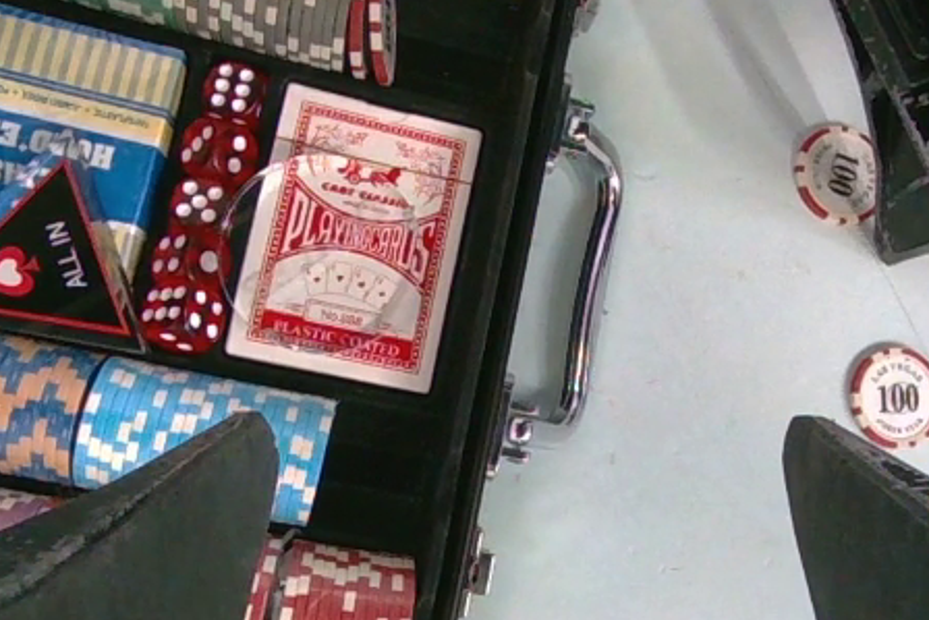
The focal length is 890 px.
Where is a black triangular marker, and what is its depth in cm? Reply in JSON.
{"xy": [36, 278], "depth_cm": 25.8}
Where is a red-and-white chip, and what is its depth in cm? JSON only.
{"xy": [892, 386], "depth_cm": 35.1}
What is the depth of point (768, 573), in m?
0.334
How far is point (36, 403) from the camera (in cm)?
24.5
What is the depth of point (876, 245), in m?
0.355
